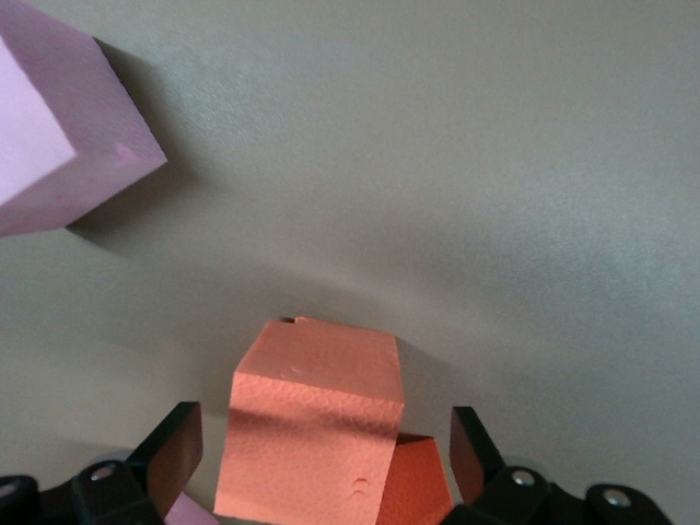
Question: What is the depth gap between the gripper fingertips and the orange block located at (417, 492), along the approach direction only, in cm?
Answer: 1.6cm

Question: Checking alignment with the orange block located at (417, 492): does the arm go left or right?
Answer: right

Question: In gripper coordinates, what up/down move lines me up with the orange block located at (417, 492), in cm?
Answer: 3.8cm down

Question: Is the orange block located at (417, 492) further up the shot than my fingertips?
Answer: no

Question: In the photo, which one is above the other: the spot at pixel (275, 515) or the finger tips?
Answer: the finger tips

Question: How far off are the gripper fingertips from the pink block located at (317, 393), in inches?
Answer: 1.1in

